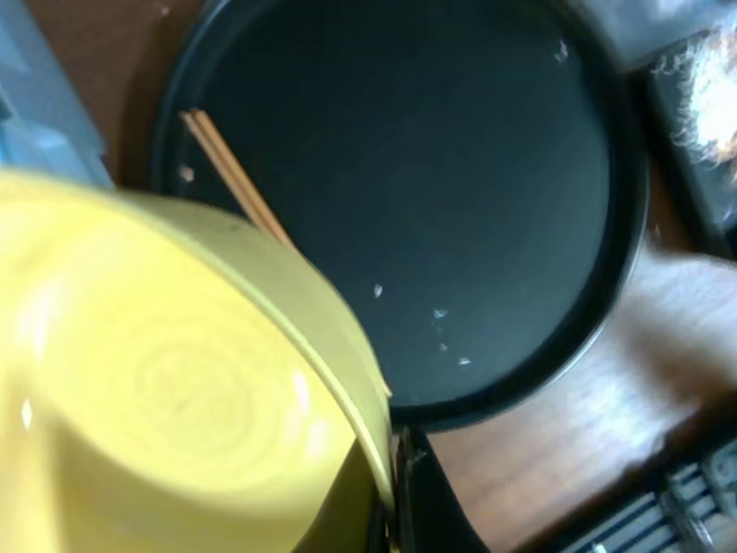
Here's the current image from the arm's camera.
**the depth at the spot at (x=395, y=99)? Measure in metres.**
It's about 0.358 metres away.

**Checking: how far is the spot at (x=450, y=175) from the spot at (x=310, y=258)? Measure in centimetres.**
Looks like 11.9 centimetres.

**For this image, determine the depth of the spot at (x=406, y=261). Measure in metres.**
0.367 metres, roughly.

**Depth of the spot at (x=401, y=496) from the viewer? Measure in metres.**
It's roughly 0.067 metres from the lens.

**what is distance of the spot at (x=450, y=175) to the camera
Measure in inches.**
Estimated at 14.5 inches.

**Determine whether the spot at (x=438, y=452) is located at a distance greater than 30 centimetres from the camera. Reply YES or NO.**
YES.

